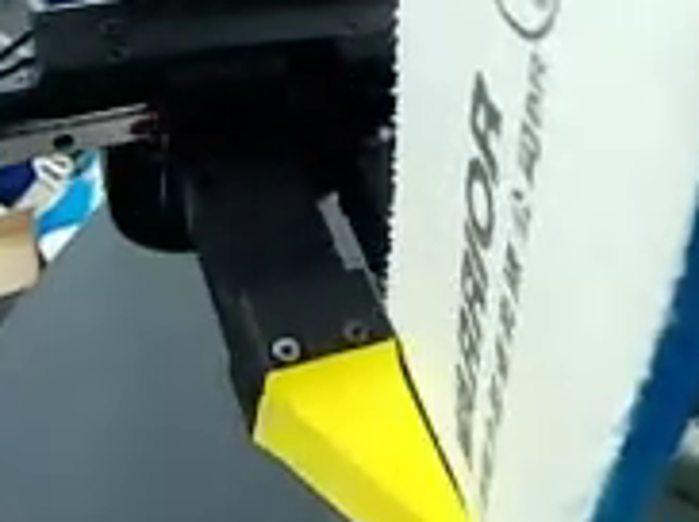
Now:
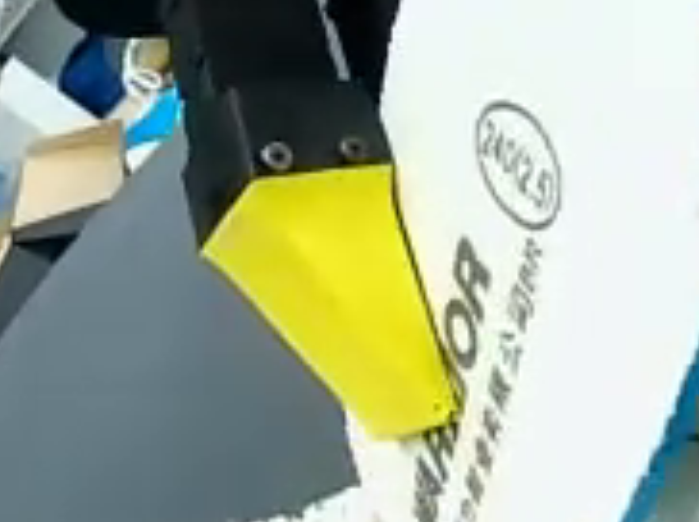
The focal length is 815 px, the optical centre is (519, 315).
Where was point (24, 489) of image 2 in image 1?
out of view
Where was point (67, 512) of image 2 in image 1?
out of view
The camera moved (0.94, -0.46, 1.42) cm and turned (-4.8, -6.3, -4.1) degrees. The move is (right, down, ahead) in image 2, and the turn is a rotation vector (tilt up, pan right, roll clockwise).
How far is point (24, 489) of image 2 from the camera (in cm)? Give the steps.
Same point in image 1: out of view, so can't triangulate
Depth by eye ≈ 44.3 cm
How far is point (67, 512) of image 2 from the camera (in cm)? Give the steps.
Same point in image 1: out of view, so can't triangulate
Depth by eye ≈ 39.1 cm
